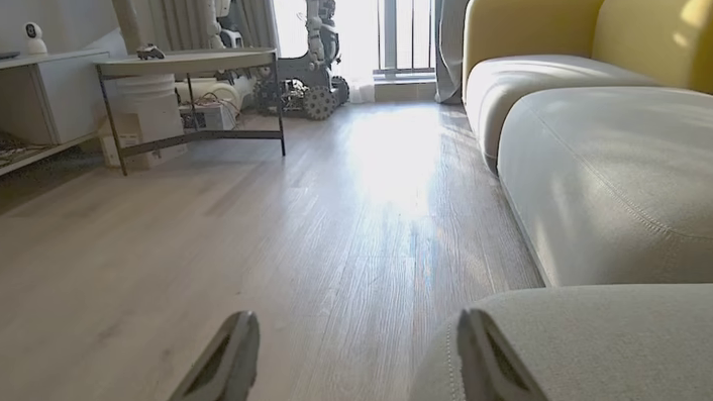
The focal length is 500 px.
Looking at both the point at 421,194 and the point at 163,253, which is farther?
the point at 421,194

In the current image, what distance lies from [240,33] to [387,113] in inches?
48.47

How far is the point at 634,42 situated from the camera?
203.7 centimetres

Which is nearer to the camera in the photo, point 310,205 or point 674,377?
point 674,377

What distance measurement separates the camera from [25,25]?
7.761 feet

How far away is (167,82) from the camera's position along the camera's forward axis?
236.3 cm

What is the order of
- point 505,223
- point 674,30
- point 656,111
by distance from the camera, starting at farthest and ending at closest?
point 674,30 → point 505,223 → point 656,111

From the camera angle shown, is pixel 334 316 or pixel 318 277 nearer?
pixel 334 316

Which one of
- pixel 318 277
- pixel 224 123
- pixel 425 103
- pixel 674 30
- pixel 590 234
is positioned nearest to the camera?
pixel 590 234

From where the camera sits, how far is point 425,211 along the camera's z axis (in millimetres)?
1594

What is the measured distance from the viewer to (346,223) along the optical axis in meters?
1.535

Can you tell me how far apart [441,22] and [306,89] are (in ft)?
3.419

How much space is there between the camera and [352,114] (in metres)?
3.272

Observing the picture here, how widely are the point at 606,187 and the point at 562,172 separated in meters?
0.173

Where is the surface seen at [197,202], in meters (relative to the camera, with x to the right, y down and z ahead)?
(-0.575, 0.010, 1.815)

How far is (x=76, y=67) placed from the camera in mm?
2130

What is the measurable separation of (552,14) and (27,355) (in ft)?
8.763

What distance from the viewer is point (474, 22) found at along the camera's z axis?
2826 mm

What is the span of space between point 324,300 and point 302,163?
1225mm

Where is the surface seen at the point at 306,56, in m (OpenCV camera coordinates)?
(-0.322, -0.921, 3.314)

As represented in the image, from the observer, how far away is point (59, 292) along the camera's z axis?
1226 mm

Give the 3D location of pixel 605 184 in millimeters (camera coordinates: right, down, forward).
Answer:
(384, -24, 782)

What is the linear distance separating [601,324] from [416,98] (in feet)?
11.471
